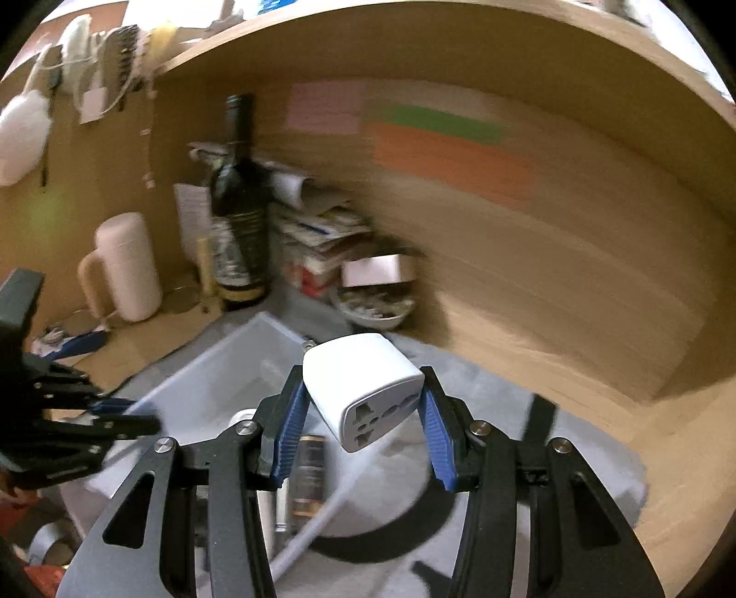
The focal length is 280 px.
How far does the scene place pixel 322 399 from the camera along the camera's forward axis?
91 millimetres

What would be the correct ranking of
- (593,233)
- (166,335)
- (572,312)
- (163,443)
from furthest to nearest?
1. (166,335)
2. (572,312)
3. (593,233)
4. (163,443)

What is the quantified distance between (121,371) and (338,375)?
347 mm

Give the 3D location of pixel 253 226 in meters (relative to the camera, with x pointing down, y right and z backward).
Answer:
(-0.087, -0.116, -0.287)

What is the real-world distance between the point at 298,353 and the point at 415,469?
15.4 centimetres

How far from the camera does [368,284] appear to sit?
35.1cm

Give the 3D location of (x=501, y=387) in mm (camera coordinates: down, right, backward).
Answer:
(102, 176, -315)

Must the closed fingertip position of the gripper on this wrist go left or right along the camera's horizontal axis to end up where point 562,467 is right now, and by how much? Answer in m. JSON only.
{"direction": "right", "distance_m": 0.052}

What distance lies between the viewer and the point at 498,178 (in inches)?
10.84

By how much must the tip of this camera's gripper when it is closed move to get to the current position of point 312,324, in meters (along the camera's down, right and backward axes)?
(-0.013, -0.061, -0.229)

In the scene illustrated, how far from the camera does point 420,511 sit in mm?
196

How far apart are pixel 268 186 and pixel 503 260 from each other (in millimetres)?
292

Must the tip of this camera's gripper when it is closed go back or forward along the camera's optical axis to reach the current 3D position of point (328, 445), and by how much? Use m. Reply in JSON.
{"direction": "forward", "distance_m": 0.112}

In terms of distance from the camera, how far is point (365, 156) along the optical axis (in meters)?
0.356

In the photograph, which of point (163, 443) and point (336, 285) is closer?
point (163, 443)

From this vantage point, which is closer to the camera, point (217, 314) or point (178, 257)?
point (217, 314)

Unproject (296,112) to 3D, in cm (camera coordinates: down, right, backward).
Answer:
(-31.4, -10.3, -37.6)

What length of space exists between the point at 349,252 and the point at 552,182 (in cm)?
26.5

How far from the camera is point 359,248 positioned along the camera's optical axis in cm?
33.4

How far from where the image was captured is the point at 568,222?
0.247 meters

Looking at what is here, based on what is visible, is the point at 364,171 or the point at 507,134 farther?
the point at 364,171

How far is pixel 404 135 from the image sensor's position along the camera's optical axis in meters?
0.313

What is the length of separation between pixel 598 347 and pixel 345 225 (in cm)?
37.3

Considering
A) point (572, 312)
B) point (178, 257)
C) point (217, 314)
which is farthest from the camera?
point (178, 257)

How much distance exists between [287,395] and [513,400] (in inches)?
12.08

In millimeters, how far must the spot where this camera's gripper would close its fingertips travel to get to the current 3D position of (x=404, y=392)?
37

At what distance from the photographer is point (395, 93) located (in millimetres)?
287
